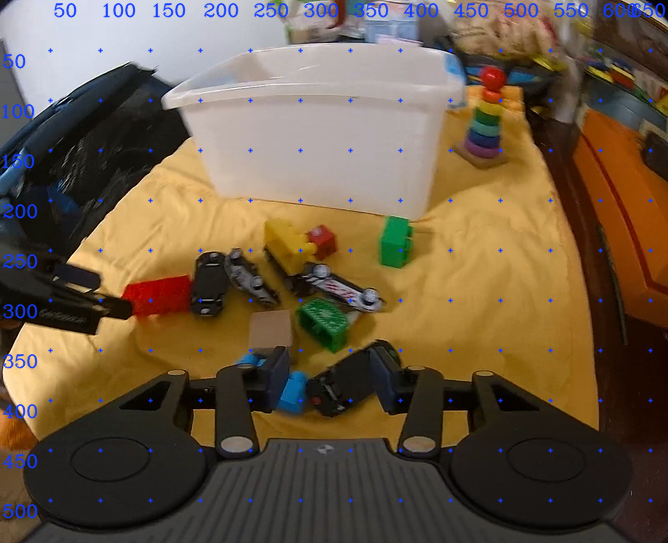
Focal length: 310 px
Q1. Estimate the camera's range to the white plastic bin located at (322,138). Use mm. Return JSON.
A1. {"estimate_mm": 244}

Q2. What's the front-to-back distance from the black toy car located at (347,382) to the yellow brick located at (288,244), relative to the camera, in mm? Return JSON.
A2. {"estimate_mm": 48}

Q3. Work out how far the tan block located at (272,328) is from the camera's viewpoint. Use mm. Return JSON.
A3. {"estimate_mm": 211}

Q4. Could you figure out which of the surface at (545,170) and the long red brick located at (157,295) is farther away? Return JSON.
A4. {"estimate": "surface at (545,170)"}

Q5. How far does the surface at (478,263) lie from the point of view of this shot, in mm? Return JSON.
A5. {"estimate_mm": 254}

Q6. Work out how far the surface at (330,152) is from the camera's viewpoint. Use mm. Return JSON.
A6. {"estimate_mm": 254}

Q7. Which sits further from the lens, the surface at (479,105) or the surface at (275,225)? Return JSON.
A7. {"estimate": "surface at (479,105)"}

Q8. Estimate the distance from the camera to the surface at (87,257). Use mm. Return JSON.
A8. {"estimate_mm": 309}

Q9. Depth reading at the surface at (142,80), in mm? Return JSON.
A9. {"estimate_mm": 534}

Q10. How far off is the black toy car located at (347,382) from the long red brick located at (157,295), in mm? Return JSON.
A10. {"estimate_mm": 175}

